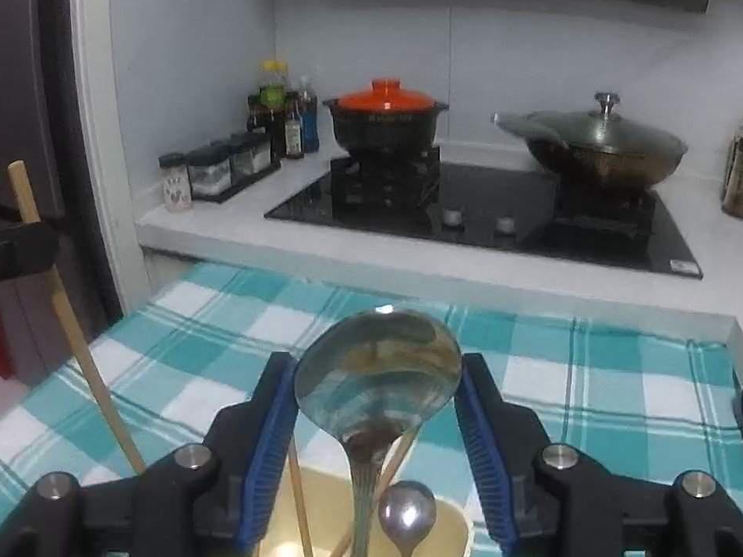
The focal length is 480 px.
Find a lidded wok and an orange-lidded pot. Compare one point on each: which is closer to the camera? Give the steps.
Lidded wok: at (603, 142), depth ≈ 69.2 cm
Orange-lidded pot: at (386, 118), depth ≈ 85.4 cm
Depths: 69.2 < 85.4
Answer: lidded wok
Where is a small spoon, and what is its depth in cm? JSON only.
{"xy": [409, 509], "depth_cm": 25.6}
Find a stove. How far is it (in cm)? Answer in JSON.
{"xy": [482, 205], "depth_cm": 87.3}
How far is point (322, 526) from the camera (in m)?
0.287
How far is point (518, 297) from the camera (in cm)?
63.0
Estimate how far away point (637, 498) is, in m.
0.068
